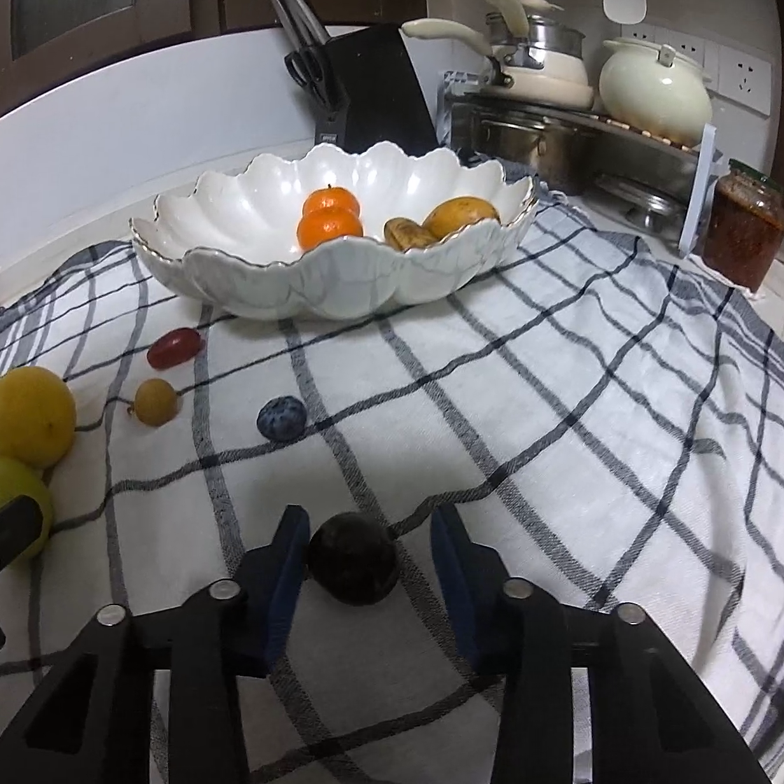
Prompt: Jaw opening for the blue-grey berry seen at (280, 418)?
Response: 2.2 centimeters.

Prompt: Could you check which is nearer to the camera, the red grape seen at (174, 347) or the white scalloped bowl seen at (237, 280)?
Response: The white scalloped bowl.

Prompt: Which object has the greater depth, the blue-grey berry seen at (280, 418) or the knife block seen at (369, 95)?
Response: The knife block.

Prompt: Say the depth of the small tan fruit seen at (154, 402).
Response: 16.8 centimeters.

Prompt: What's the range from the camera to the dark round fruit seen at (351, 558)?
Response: 11.0 centimeters.

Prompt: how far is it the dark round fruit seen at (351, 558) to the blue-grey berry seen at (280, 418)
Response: 7.1 centimeters.

